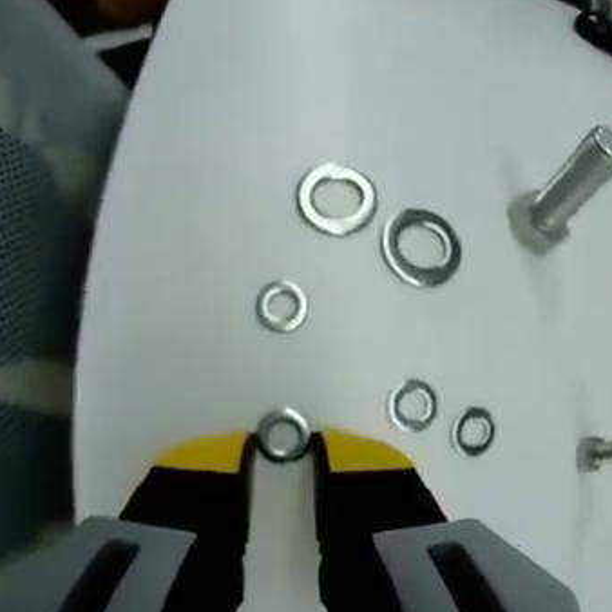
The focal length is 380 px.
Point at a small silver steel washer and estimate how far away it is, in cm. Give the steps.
Position in the image: (279, 288)
Opposite edges: (282, 281), (282, 332)
Size in the image = 332 - 281 = 51 px
True size ≈ 2.0 cm
Depth = focal length · true size / size in the image = 380 · 2.0 / 51 = 14.9 cm
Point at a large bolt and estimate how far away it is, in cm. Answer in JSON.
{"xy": [540, 212], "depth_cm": 13.9}
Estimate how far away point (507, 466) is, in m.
0.112
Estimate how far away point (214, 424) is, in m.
0.126
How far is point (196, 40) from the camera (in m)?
0.225
